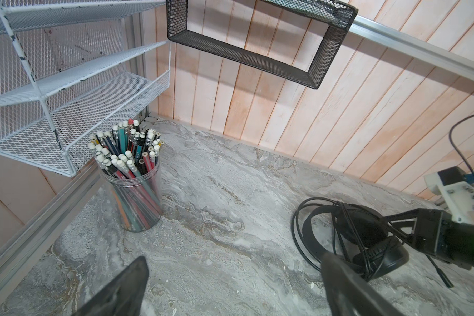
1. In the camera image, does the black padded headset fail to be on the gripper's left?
yes
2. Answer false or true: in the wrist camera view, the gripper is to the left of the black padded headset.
true
